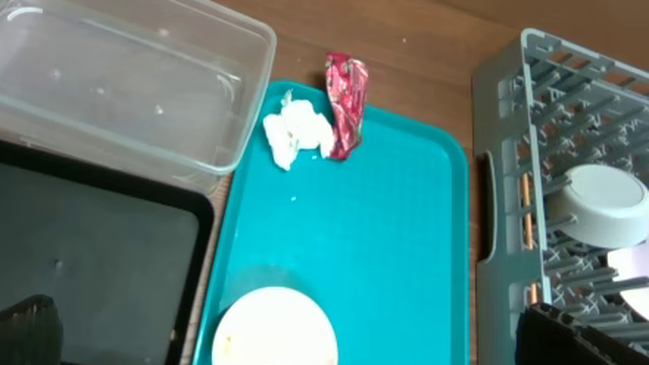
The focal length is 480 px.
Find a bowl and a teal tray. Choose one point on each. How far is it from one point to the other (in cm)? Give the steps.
Bowl: pixel (275, 334), depth: about 48.1 cm
Teal tray: pixel (343, 231), depth: about 56.4 cm
Offset across the image: about 11.9 cm
Depth offset = 56.4 - 48.1 = 8.3 cm
Total distance = sqrt(offset across the image^2 + depth offset^2) = sqrt(11.9^2 + 8.3^2) = 14.5 cm
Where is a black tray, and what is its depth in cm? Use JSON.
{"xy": [16, 222], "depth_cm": 45.9}
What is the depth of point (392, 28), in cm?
72.3
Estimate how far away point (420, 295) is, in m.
0.563
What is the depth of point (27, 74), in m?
0.518
